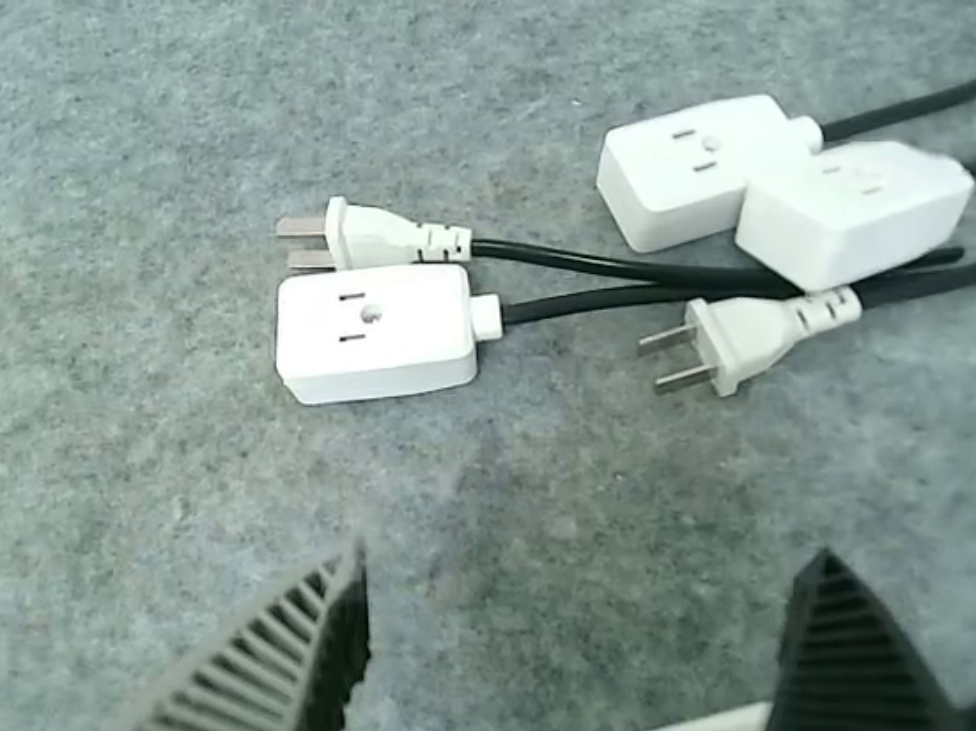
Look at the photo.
The estimated width of the lone socket at (374,333) is 32 mm.
Based on the photo, the length of the lone socket at (374,333) is estimated at 55 mm.
In camera coordinates, the neighbour socket at (852,209) has a depth of 181 mm.
